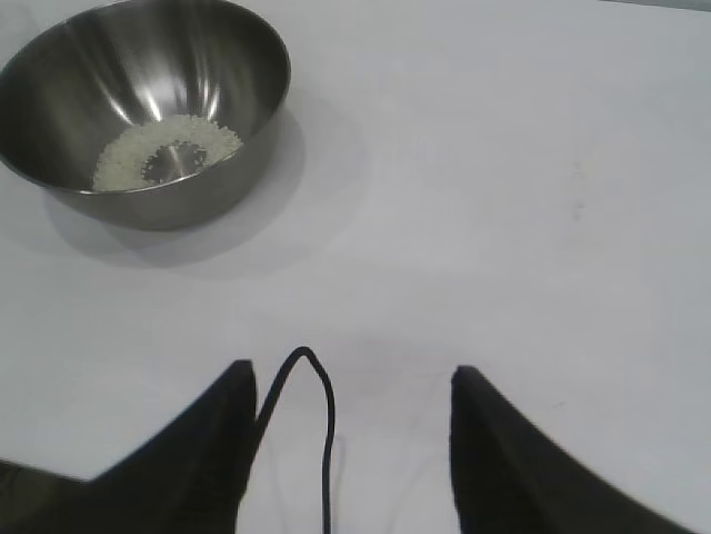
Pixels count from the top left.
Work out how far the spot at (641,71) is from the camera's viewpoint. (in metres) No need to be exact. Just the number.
0.46

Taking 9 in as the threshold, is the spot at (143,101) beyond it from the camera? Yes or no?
yes

